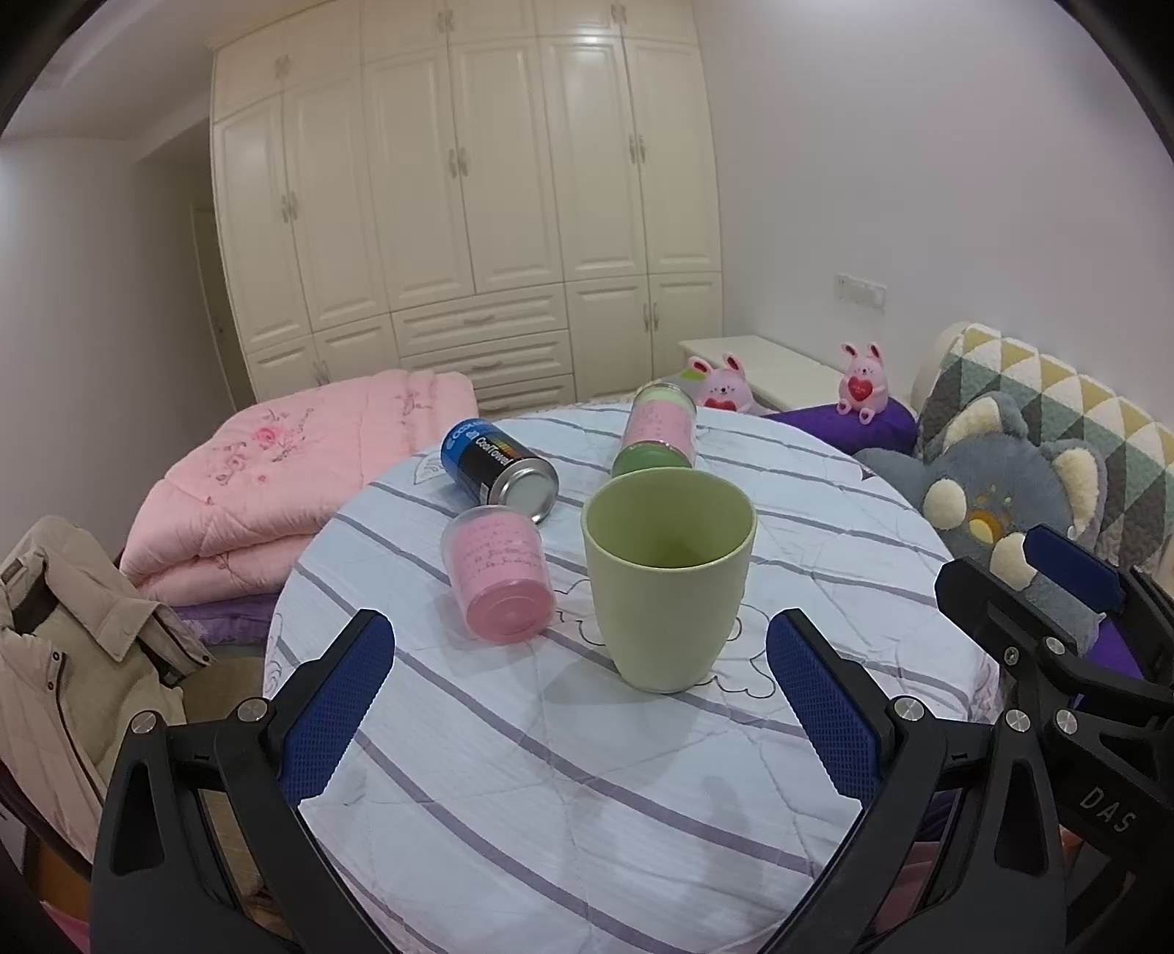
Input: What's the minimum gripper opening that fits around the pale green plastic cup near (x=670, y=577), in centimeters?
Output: approx. 7.0 cm
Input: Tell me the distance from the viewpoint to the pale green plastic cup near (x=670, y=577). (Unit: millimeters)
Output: approx. 169 mm
